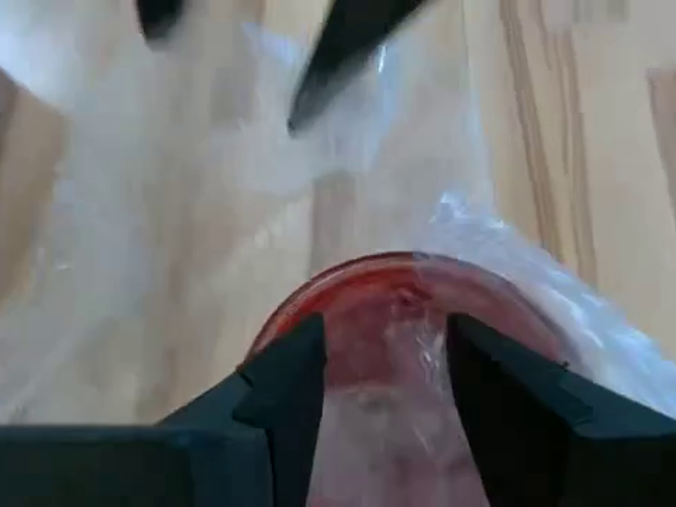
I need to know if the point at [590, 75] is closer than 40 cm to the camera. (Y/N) Y
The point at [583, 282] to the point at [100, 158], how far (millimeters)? About 297 mm apart.
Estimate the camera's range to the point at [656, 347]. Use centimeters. Estimated at 18.8 cm.
